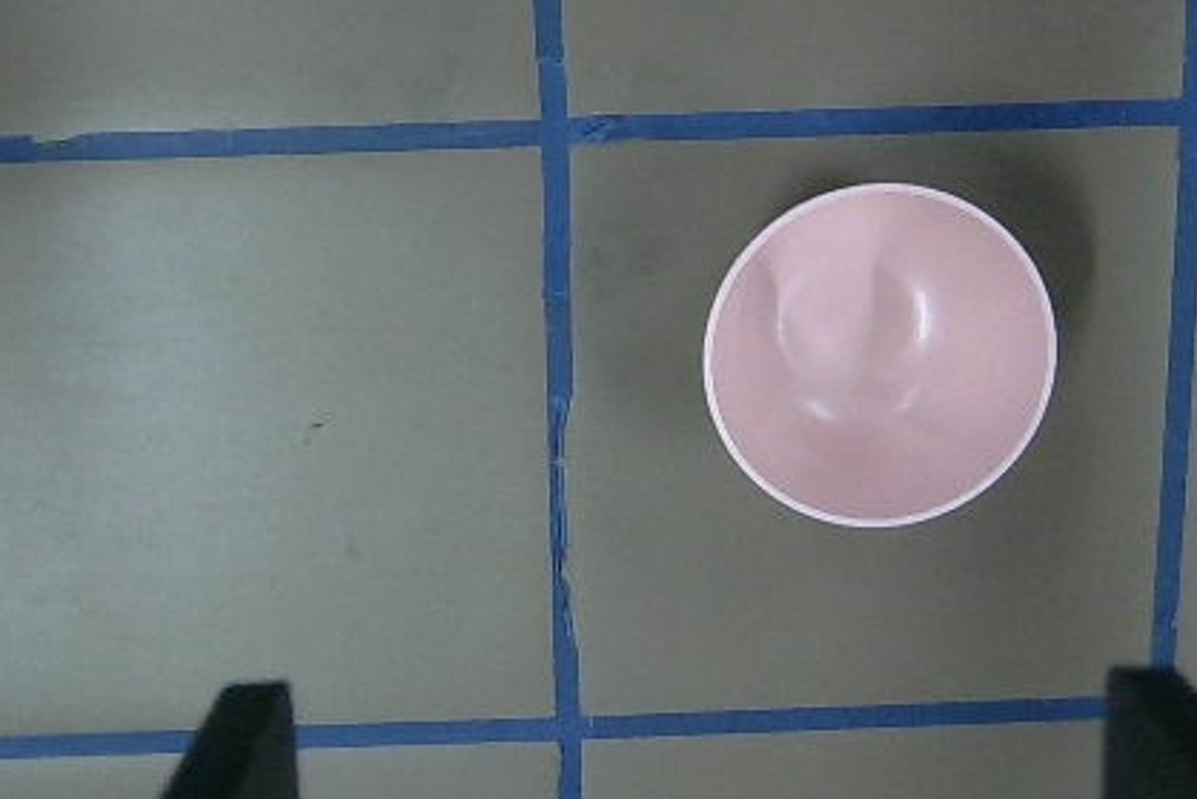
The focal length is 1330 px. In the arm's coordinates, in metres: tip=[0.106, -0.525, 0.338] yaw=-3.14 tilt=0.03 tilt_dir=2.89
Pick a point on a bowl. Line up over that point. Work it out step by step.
Bowl: at (883, 336)
Spot straight below the gripper: (610, 283)
Error right in the image ≈ 0.101 m
Error up in the image ≈ -0.022 m
Image right, in the arm's axes = (cos(yaw), sin(yaw)) = (cos(-3.14), sin(-3.14)) = (-1.000, -0.002)
Image up, in the arm's axes = (-sin(yaw), cos(yaw)) = (0.002, -1.000)
Move = error right * image right + error up * image up = 0.101 * (-1.000, -0.002) + (-0.022) * (0.002, -1.000) = (-0.101, 0.022) m
New position = tip + move = (0.106, -0.525) + (-0.101, 0.022) = (0.005, -0.503) m
Distance to move = sqrt((-0.101)^2 + 0.022^2) = 0.103 m
Lined up to begin with (within 0.02 m)? 0.103 >= 0.02, so no
